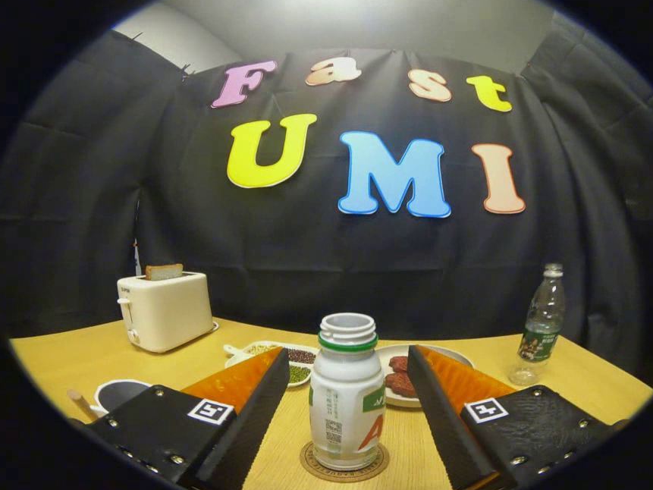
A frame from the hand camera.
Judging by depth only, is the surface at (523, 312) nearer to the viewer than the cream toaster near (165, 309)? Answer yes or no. no
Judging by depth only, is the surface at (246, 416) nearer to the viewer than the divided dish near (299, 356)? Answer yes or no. yes
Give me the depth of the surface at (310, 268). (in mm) 694
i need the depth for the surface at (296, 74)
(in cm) 74.9
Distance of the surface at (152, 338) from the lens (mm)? 348
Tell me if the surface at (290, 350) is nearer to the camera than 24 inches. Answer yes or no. yes
